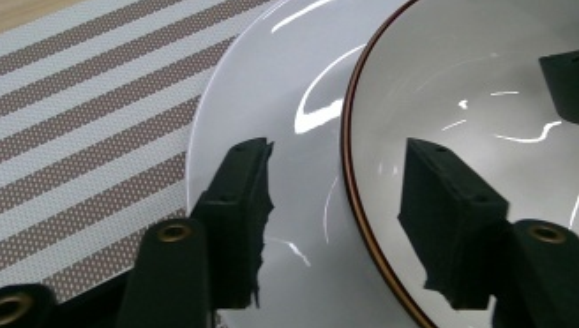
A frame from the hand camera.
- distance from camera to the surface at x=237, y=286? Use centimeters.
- 7.9 centimeters
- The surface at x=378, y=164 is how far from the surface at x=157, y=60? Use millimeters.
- 118 millimeters
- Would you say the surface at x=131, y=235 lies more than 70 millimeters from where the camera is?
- yes
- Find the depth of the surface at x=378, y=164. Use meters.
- 0.141 meters
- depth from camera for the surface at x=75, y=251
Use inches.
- 6.1 inches
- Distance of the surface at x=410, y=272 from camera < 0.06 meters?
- no
